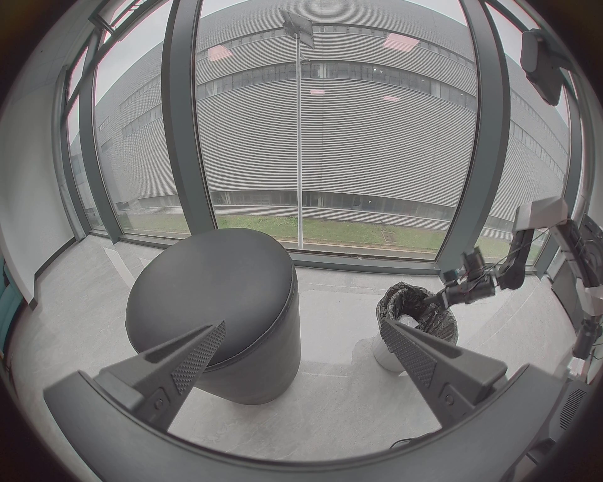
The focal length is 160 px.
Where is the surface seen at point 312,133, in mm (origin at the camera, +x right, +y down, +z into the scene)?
(44, -459, 614)

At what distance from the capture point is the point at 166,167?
0.743 metres

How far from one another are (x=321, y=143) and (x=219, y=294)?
0.680 meters

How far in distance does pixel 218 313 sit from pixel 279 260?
129 mm

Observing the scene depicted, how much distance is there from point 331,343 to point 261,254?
47.6 cm

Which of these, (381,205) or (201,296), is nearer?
(201,296)

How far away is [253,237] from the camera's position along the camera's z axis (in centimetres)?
33.9

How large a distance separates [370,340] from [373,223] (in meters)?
0.546

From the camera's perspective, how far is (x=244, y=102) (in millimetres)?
564

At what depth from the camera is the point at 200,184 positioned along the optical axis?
2.497 feet

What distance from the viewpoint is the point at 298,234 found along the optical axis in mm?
885

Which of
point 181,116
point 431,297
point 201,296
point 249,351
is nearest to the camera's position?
point 249,351

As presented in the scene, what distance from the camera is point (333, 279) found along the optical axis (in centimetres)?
82.9

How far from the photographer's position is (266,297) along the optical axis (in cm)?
21.9

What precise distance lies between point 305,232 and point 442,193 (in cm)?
75.6

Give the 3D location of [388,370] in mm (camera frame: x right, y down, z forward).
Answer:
(304, 454, 435)

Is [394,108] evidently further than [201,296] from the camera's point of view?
Yes

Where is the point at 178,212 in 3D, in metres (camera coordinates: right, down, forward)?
(-0.821, -0.191, 0.910)

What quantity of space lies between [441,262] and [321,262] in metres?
0.727

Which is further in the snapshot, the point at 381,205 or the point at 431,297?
the point at 381,205

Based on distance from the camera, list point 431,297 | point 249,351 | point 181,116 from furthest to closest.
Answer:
point 181,116, point 431,297, point 249,351

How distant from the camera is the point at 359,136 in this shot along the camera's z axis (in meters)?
0.590

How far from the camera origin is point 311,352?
51.3 centimetres
